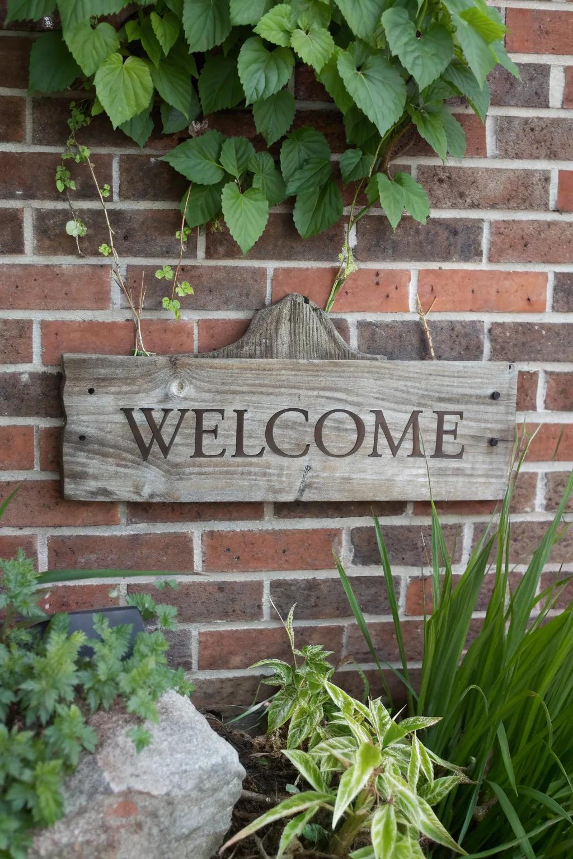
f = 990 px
the red brick seen at (114, 336) depth: 4.2 ft
the carved wooden finial depth from viewpoint: 4.2 ft
camera depth of the dark brown brick seen at (125, 229): 4.2 ft
the green leaf seen at (374, 86) distance from viewpoint: 3.9 ft
the weathered wood plank depth estimate: 4.2 ft
